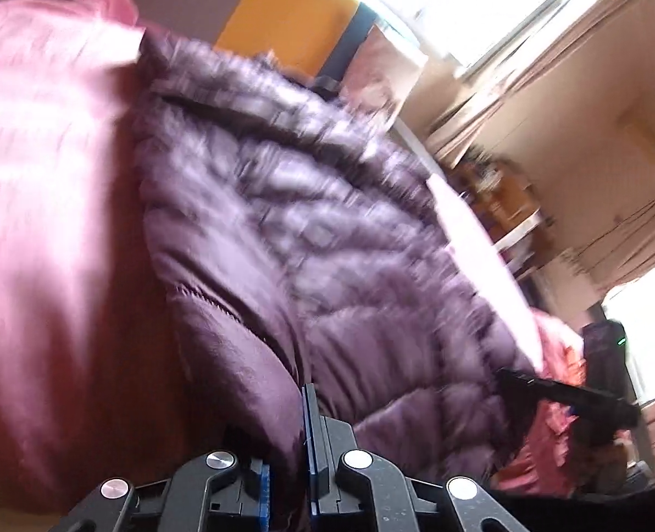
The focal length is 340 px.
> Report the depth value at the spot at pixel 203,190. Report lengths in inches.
around 7.3in
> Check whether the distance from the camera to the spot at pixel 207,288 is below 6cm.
no
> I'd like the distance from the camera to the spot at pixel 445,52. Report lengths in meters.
around 1.533m
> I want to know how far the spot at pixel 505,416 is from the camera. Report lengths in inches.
around 10.4in
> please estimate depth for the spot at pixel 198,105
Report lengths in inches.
around 9.8in
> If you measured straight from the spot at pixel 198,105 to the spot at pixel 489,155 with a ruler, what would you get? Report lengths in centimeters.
around 244.6cm
